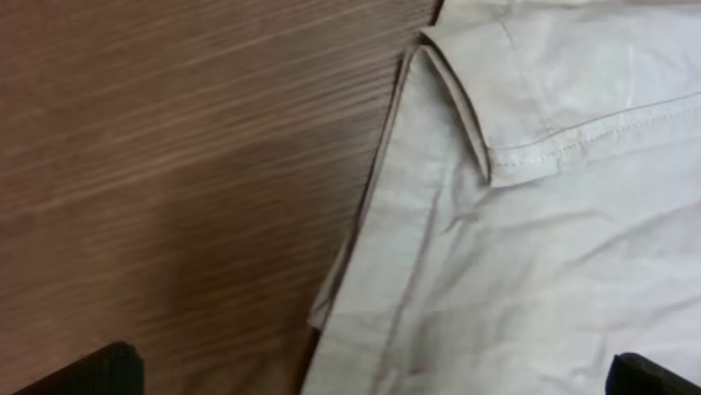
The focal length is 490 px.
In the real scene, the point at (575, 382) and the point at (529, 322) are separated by four centimetres, point to point.
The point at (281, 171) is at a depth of twenty-two centimetres.
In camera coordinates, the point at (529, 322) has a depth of twenty-two centimetres.
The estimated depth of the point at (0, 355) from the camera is twenty-two centimetres.
